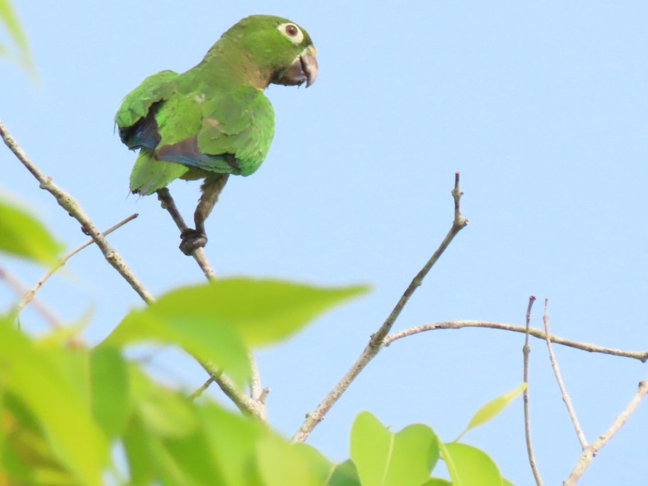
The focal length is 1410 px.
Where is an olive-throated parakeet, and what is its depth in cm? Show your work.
Location: (213, 112)
Edges: (140, 192), (294, 23)
Size in pixels = √((294 - 140)² + (192 - 23)²) = 229 px
Physical size ≈ 17.5 cm
Distance = focal length · physical size / size in pixels = 1410 · 17.5 / 229 = 107.8 cm
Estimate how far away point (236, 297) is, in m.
0.433
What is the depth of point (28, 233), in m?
0.425
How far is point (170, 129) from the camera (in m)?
1.033
